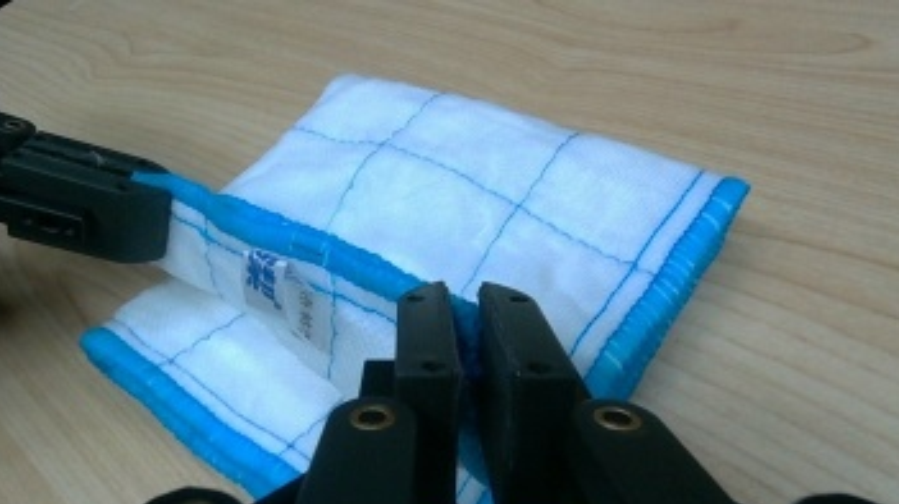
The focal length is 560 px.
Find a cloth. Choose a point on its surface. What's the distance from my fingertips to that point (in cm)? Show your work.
Where the fingertips would meet: pixel (450, 339), depth ≈ 11.2 cm
Cloth: pixel (421, 185), depth ≈ 15.6 cm
Ahead = object depth − fingertip depth = 15.6 − 11.2 = 4.4 cm
Right of the fingertips ≈ -0.5 cm
Down from the fingertips ≈ -4.0 cm
Distance = √(ahead² + right² + down²) = √(4.4² + (-0.5)² + (-4.0)²) = 6.0 cm
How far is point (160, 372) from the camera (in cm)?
15.6
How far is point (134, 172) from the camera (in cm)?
15.3
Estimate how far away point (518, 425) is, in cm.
7.4
